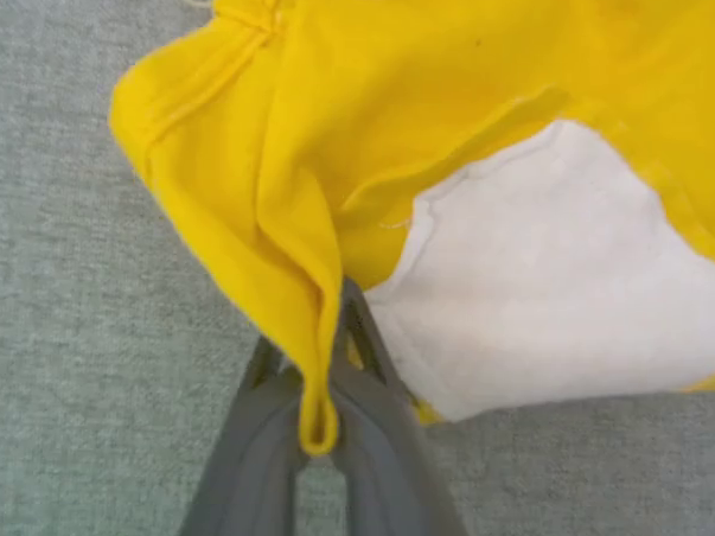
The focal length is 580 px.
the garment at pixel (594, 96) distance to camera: 12.5 cm
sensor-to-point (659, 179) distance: 12.3 cm
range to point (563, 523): 10.9 cm
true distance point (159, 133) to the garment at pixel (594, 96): 9.1 cm
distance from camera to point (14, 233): 9.4 cm
